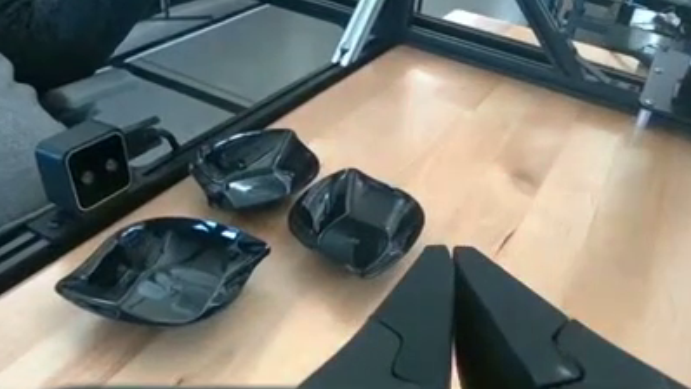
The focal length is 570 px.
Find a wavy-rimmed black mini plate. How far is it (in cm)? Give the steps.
Location: (167, 273)
Edge pixels: (157, 323), (167, 217)
Span in pixels = sqrt((167 - 157)^2 + (323 - 217)^2) = 106 px
Physical span: about 6.2 cm
Depth = focal length * physical span / span in pixels = 570 * 6.2 / 106 = 33.3 cm
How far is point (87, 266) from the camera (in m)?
0.302
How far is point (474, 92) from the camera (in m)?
0.604
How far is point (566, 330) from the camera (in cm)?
7.1
